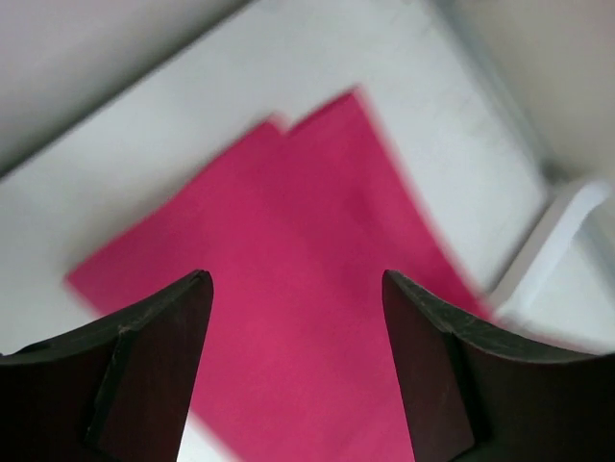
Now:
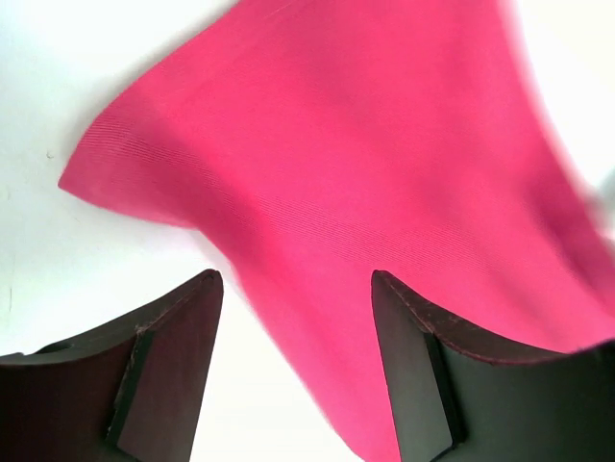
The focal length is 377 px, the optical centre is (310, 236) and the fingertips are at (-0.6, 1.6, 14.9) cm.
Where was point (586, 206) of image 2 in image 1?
[478, 299]
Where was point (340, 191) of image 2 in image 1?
[291, 279]
